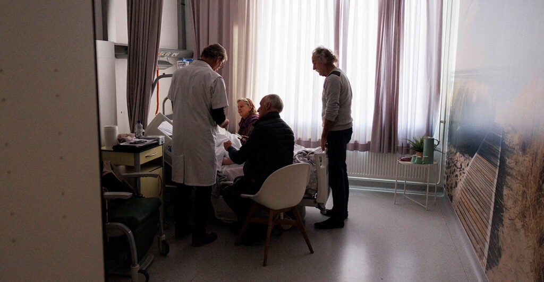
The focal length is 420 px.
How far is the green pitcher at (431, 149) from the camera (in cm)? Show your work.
Opposite edges: (431, 137), (430, 163)
True span ≈ 25.5 cm
Apparent span = √((431 - 430)² + (163 - 137)²) = 26 px
Distance from the camera = focal length · true span / apparent span = 420 · 25.5 / 26 = 411.9 cm
